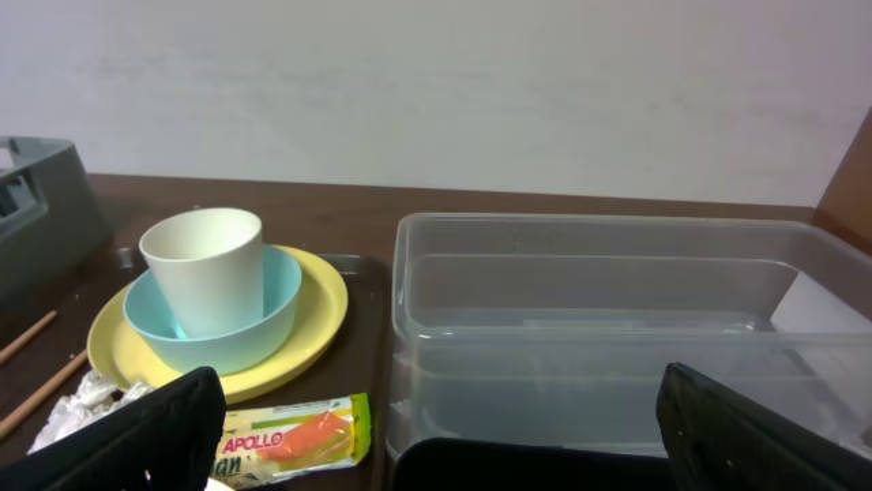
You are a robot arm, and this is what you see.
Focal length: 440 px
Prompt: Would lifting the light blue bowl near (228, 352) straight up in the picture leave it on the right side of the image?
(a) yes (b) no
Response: (b)

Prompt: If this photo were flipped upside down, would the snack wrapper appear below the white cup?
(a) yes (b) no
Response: (b)

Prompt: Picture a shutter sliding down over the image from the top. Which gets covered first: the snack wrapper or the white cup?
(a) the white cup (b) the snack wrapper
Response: (a)

